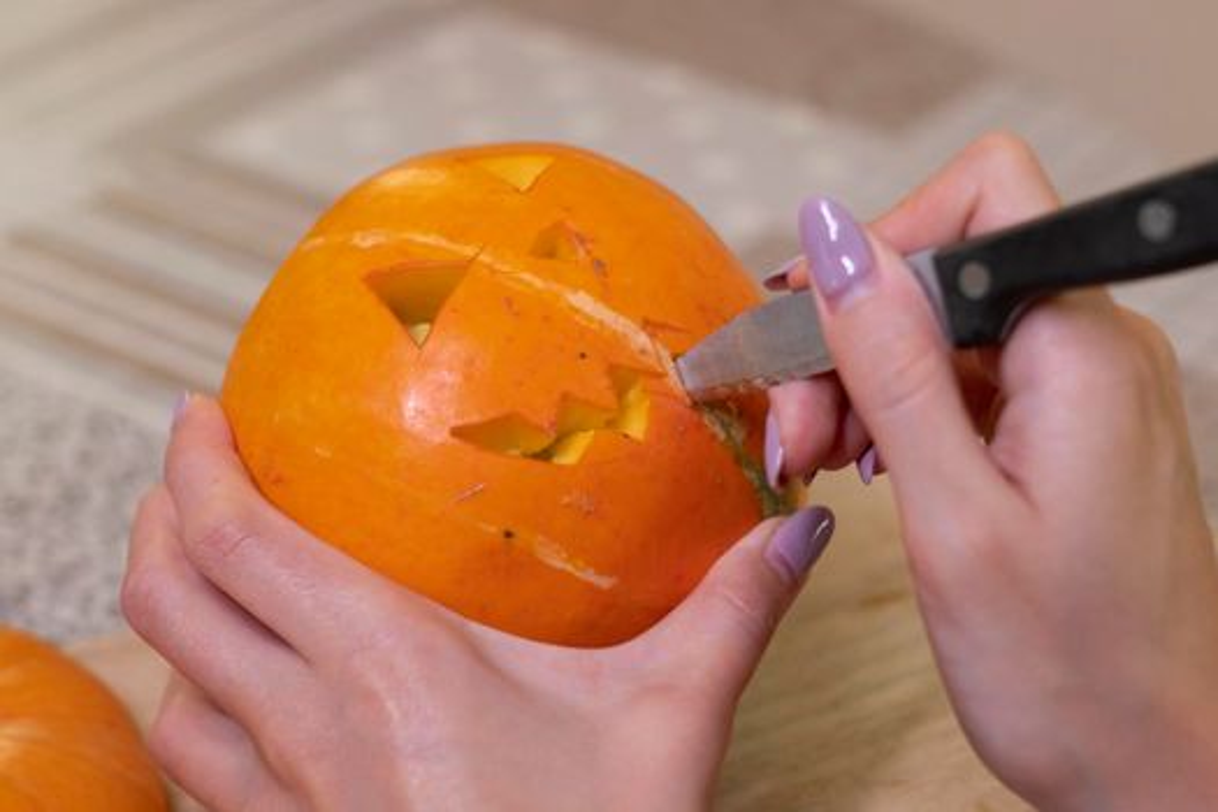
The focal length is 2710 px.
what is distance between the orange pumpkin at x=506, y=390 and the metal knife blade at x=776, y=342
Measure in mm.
59 millimetres.
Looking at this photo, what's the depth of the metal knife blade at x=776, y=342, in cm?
53.7 centimetres.
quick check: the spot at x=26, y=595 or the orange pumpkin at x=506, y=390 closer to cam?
The orange pumpkin at x=506, y=390.
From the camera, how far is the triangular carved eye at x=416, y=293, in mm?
585 millimetres.
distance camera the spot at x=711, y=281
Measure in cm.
59.2 centimetres.
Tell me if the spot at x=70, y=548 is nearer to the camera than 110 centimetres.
Yes.
